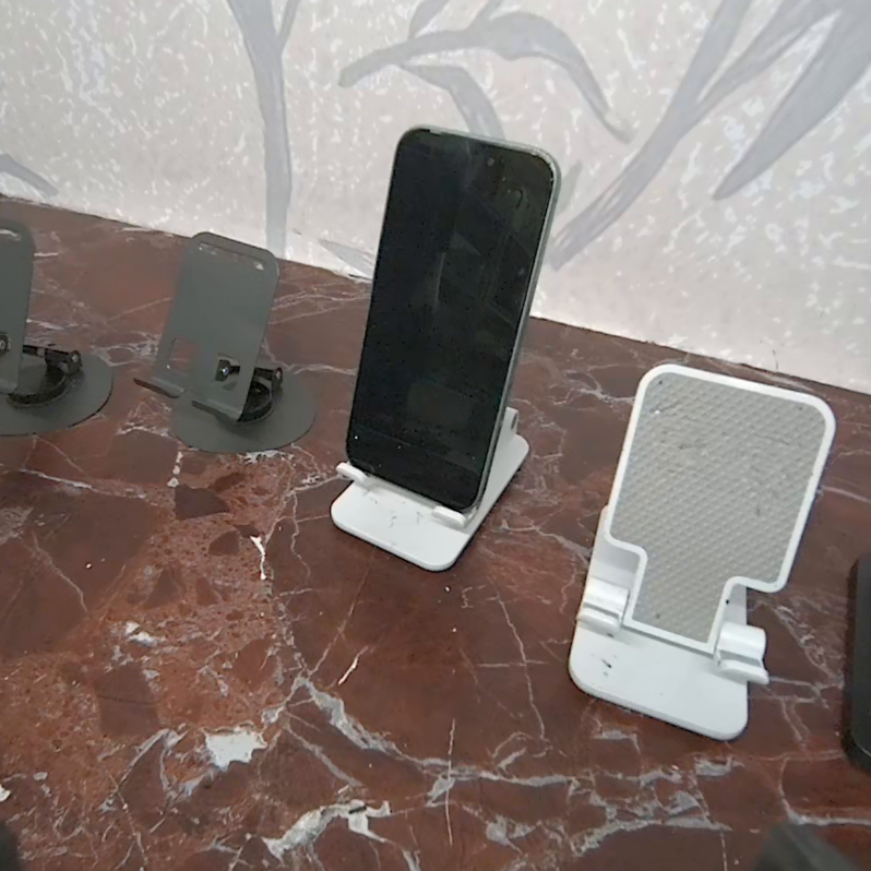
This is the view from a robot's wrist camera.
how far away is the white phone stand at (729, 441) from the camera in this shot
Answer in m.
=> 0.266 metres.
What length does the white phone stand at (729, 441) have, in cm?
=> 12.2 centimetres.
